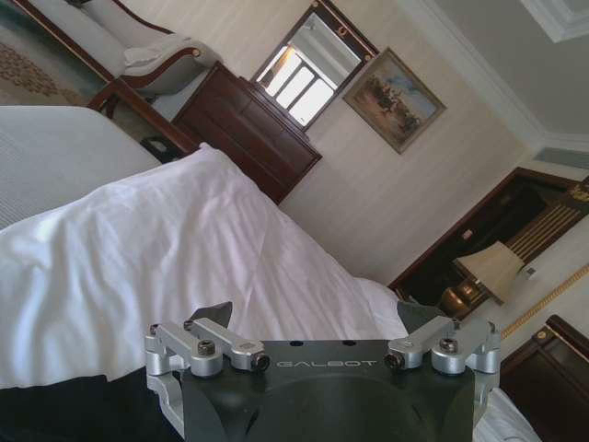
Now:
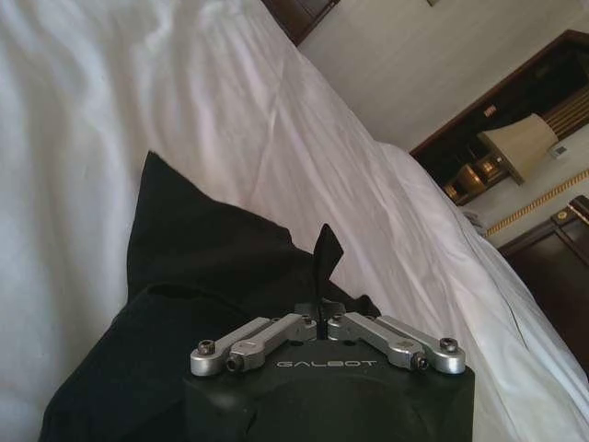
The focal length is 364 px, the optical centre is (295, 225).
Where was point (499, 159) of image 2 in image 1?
[477, 282]
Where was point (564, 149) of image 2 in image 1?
[533, 270]
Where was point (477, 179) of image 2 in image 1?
[459, 301]
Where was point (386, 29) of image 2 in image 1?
[365, 173]
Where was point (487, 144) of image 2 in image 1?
[462, 269]
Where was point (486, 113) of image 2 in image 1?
[464, 236]
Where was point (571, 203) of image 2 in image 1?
[547, 322]
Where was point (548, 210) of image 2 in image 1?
[529, 329]
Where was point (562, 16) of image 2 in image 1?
[510, 157]
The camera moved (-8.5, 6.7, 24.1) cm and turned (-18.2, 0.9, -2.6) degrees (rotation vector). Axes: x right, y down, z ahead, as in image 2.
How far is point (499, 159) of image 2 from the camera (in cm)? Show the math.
Match in image 1: (477, 282)
Lens distortion: small
Without the rotation = (477, 282) rotated by (18.2, -0.9, 2.6) degrees = (469, 173)
Shift in x = 469 − 499 = -30 px
Pixels from centre = 469 − 295 = 174 px
Depth = (focal length × move right − pixels from centre × move ahead) ÷ shift = (364 × (-8.5) − 174 × 24.1) ÷ (-30) = (-3094 − 4193.4) ÷ (-30) = -7287.4 ÷ (-30) = 242.9 cm
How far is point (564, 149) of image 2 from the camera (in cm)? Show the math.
Match in image 1: (533, 270)
Lens distortion: small
Without the rotation = (533, 270) rotated by (18.2, -0.9, 2.6) degrees = (527, 164)
Shift in x = 527 − 564 = -37 px
Pixels from centre = 527 − 295 = 232 px
Depth = (focal length × move right − pixels from centre × move ahead) ÷ shift = (364 × (-8.5) − 232 × 24.1) ÷ (-37) = (-3094 − 5591.2) ÷ (-37) = -8685.2 ÷ (-37) = 234.7 cm
